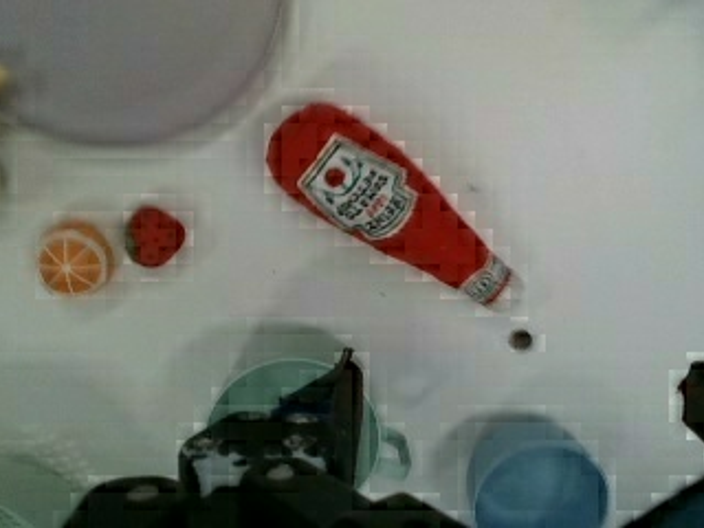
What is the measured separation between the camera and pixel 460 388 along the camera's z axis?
492 millimetres

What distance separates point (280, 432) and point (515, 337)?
0.395m

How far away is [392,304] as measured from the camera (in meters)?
0.502

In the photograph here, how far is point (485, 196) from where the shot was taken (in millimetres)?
494

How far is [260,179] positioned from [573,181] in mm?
230

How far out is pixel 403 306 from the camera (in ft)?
1.647

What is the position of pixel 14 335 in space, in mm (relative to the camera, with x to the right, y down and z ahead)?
(-248, 53, 516)

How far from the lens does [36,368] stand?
0.521 m

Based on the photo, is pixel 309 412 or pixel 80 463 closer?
pixel 309 412

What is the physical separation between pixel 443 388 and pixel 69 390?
0.907 ft

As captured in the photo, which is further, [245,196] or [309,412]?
[245,196]

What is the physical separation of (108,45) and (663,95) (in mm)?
387

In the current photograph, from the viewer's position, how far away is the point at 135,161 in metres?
0.504

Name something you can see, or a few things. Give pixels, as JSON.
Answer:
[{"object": "Ketchup", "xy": [394, 207]}]

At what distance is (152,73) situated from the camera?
0.460 meters

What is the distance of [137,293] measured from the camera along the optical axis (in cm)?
51.0

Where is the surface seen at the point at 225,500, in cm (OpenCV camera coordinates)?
(-1.9, 3.5, 10.3)
